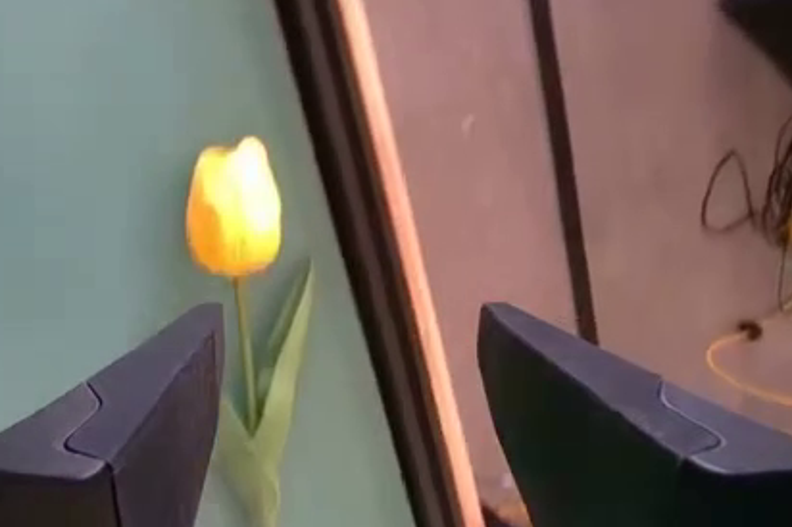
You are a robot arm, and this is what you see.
Q: How far does the camera sit from the yellow tulip (inches)? No need to be exact.
A: 9 inches
Q: Is the yellow tulip leftward or rightward of the gripper?
A: Left
